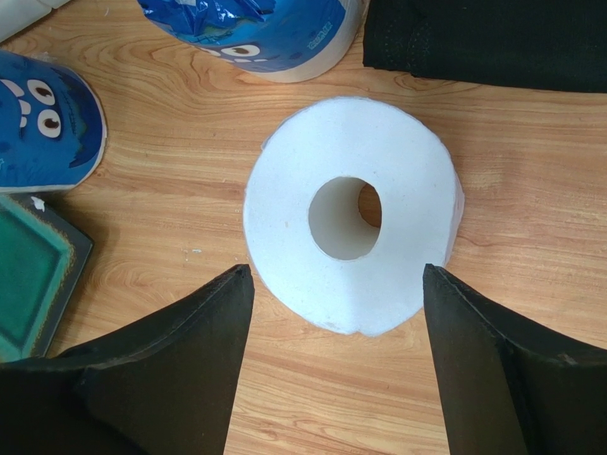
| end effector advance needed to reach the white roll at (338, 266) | 2.8 centimeters |
